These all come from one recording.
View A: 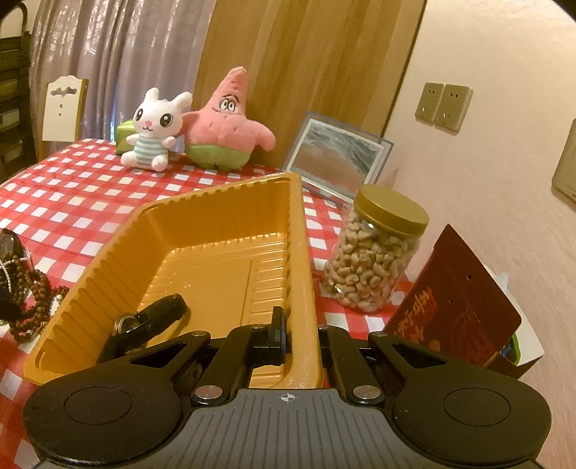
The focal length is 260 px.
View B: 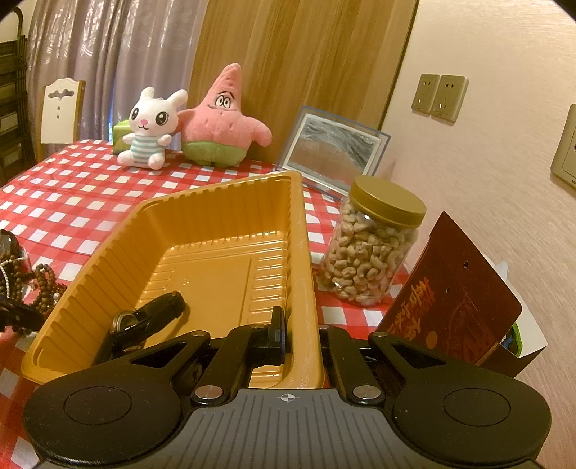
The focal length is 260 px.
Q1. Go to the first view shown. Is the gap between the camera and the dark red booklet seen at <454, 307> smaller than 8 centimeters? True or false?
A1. False.

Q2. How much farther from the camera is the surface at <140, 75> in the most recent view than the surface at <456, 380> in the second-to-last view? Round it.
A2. 109 centimeters.

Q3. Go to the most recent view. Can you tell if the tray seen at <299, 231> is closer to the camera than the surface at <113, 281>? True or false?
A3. True.

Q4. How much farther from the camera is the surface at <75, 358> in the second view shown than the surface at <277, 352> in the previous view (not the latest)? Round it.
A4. 5 centimeters.

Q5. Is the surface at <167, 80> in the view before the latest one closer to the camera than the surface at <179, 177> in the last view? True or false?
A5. False.

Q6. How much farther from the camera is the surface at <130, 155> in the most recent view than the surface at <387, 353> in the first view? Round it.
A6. 40 centimeters.

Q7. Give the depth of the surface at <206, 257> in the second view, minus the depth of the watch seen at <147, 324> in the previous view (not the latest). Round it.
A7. 10 centimeters.

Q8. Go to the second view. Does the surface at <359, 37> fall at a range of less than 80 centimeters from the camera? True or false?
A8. True.

